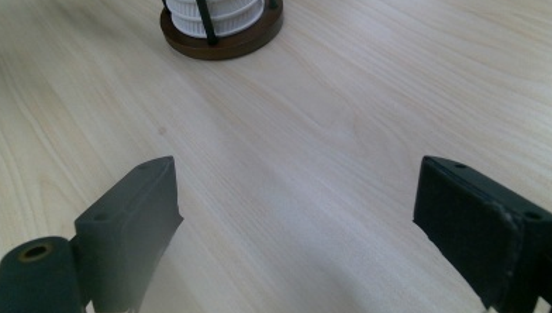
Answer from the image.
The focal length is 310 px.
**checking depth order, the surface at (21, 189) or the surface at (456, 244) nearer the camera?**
The surface at (456, 244)

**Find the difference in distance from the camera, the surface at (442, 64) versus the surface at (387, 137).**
Approximately 3.0 cm

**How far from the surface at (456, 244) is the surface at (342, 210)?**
Approximately 9.2 cm

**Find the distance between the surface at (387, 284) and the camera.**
Approximately 15.3 cm

